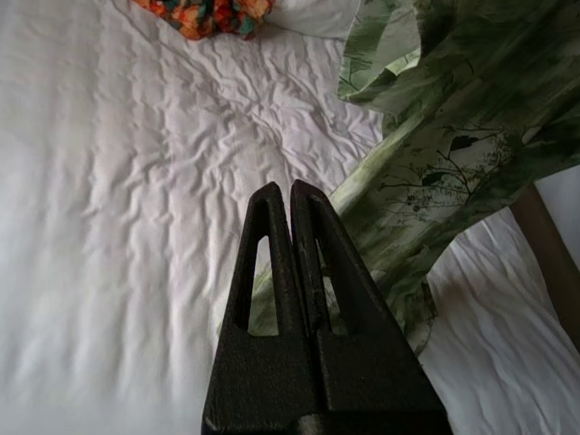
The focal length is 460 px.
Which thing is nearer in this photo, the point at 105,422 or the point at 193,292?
the point at 105,422

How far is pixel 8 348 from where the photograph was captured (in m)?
0.53

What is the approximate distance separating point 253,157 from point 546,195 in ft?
4.01

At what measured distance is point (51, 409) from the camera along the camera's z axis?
51.6 cm

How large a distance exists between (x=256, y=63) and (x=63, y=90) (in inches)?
17.53

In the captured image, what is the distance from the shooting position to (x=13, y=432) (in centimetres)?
48.9

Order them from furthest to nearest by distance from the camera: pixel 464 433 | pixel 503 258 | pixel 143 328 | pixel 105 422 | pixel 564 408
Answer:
pixel 503 258 > pixel 564 408 > pixel 464 433 > pixel 143 328 > pixel 105 422

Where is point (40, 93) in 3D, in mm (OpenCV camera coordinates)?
(-445, -222, 765)

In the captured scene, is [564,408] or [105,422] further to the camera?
[564,408]

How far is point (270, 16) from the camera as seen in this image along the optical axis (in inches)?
44.55

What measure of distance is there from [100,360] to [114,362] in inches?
0.72

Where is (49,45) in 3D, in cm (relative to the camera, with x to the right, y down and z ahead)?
(-46.7, -33.4, 83.1)

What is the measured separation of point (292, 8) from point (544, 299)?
87.4cm

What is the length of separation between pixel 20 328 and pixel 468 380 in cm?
70.1

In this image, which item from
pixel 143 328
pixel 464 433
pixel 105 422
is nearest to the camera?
pixel 105 422

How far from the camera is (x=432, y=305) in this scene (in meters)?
0.83

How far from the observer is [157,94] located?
0.88m

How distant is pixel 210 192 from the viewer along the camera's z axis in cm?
80.3

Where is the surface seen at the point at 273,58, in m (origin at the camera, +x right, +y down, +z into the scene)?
(-0.042, -0.383, 1.093)

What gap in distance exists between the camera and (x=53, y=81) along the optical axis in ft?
2.59

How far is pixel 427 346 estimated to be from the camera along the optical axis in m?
0.80

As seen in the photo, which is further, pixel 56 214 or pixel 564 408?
pixel 564 408

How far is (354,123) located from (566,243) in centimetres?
94.6
